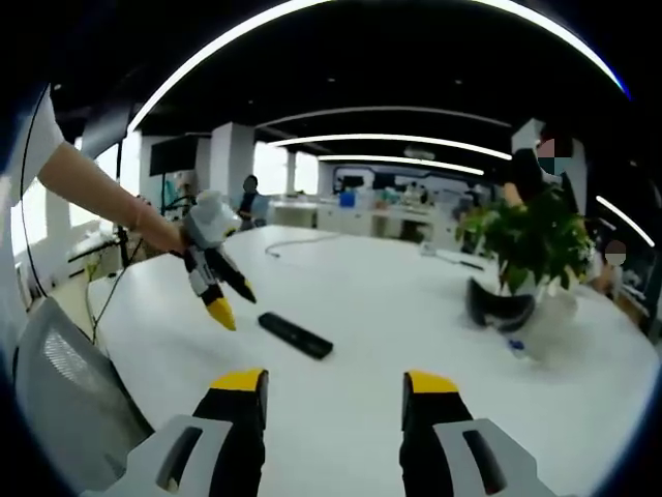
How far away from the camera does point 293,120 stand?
3492 mm

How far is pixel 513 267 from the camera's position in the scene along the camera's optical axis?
358 millimetres

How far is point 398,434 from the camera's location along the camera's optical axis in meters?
0.183

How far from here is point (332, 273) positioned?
0.634 meters

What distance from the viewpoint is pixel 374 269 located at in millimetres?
689

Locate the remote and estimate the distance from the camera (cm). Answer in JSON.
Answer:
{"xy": [295, 333], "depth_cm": 34.1}

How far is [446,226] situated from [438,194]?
93.95 inches

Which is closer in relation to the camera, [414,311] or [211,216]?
[211,216]

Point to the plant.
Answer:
(534, 242)

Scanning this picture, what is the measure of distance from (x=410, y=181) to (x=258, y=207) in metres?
3.652

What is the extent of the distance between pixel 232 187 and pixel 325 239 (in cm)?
301.2

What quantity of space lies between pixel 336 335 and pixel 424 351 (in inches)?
6.00

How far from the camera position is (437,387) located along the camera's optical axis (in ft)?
0.270

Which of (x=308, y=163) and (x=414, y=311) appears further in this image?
(x=308, y=163)

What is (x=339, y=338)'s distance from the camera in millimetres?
358

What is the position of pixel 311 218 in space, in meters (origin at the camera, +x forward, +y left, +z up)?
(3.423, 0.332, 0.749)

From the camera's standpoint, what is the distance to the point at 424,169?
14.827 feet

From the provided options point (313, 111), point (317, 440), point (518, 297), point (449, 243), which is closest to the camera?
point (317, 440)

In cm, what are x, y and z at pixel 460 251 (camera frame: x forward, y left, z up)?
(224.8, -149.3, 17.6)
